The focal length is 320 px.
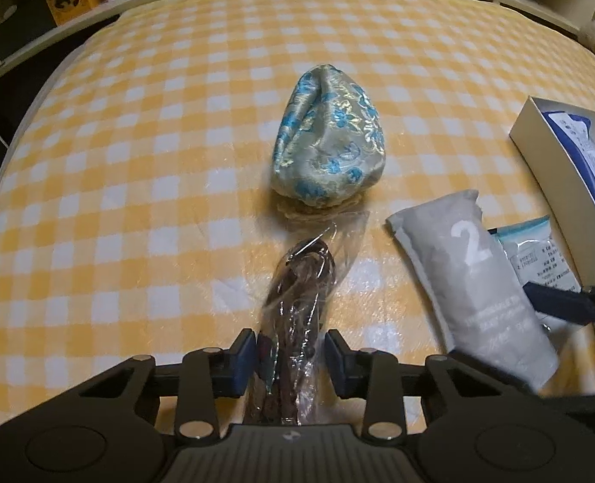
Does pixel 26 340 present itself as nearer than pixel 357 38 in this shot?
Yes

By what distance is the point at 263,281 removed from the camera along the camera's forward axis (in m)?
0.18

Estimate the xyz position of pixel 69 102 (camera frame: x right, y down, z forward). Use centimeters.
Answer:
(-23.2, -14.9, 24.4)

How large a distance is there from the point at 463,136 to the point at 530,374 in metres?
0.20

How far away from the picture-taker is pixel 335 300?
0.17 m

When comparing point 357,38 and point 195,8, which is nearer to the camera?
point 357,38

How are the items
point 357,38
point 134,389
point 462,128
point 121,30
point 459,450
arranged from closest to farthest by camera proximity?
point 459,450 → point 134,389 → point 462,128 → point 357,38 → point 121,30

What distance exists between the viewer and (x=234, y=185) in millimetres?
204

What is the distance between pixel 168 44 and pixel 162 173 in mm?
198

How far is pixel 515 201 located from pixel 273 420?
0.780ft

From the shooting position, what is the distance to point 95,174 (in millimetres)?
202

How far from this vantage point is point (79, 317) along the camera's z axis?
0.16 metres

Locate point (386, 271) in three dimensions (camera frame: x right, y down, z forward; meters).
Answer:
(0.053, 0.017, 0.183)

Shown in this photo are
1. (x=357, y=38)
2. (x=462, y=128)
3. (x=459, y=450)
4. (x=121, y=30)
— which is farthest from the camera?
(x=121, y=30)

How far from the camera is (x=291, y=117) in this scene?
0.565 ft

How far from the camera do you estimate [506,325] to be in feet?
0.50

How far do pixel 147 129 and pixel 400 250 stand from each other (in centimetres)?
20.7

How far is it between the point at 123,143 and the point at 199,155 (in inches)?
2.73

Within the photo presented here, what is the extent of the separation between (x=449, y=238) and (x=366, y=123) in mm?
82

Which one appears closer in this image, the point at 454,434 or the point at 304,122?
the point at 454,434

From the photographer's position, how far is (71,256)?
0.17 metres

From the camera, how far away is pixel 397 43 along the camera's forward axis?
0.30 m

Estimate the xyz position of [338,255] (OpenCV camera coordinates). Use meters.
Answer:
(0.023, 0.008, 0.181)
